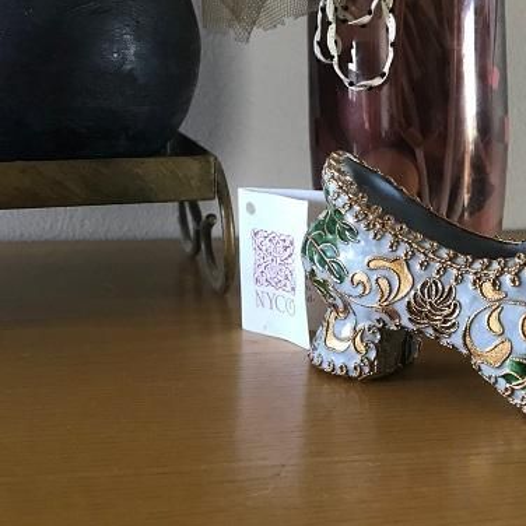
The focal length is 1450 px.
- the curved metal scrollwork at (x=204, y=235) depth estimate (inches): 22
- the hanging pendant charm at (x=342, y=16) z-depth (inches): 20
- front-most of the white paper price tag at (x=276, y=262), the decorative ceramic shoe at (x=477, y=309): decorative ceramic shoe
